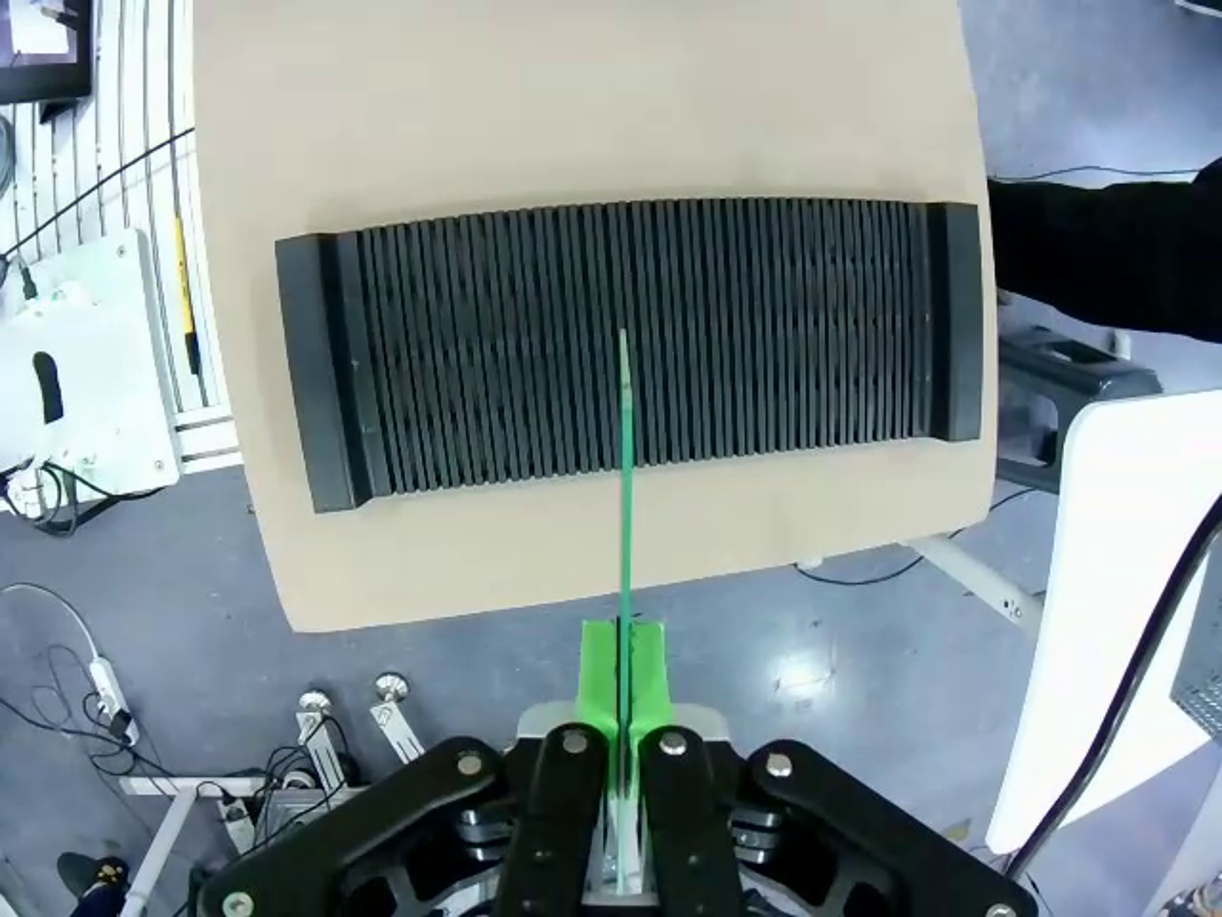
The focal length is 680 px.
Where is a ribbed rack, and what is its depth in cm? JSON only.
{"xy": [480, 365], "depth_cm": 43.3}
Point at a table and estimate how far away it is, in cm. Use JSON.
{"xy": [575, 115], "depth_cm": 41.8}
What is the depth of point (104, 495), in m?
0.540
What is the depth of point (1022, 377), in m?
1.236
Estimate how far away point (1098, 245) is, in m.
0.829
